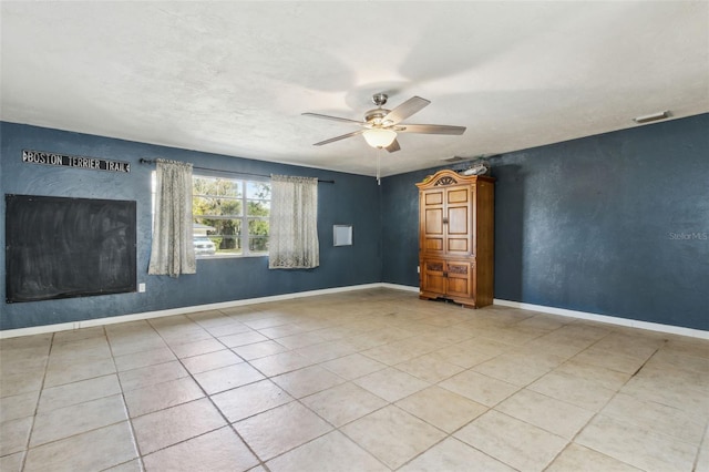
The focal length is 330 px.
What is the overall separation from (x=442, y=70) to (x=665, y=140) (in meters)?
3.28

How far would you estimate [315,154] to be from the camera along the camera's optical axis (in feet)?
17.7

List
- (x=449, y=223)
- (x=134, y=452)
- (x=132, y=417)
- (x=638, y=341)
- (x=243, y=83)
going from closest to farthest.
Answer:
(x=134, y=452) < (x=132, y=417) < (x=243, y=83) < (x=638, y=341) < (x=449, y=223)

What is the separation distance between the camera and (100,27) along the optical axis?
2.08 m

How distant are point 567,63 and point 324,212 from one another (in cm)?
471

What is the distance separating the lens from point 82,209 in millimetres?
4234

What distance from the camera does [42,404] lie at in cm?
233

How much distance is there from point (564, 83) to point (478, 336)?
8.82 feet

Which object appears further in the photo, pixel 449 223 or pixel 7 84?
pixel 449 223

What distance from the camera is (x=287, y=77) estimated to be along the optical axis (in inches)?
108

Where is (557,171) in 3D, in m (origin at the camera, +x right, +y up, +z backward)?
(2.97, 0.95, -4.84)

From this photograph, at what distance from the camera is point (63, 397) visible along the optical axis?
245 cm

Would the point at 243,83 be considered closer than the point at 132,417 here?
No

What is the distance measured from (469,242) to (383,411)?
3.62 meters

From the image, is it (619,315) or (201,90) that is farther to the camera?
(619,315)

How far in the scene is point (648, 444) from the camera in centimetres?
187

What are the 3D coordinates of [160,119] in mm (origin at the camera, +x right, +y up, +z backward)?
(-2180, 1310, -3719)

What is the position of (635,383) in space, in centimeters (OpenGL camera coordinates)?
(221, -116, -261)

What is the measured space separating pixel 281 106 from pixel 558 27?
2.40 m

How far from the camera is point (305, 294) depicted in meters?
6.24

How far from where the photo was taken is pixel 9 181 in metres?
3.84

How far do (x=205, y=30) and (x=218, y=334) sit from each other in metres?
3.16

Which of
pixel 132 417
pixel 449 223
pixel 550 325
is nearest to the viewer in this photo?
pixel 132 417
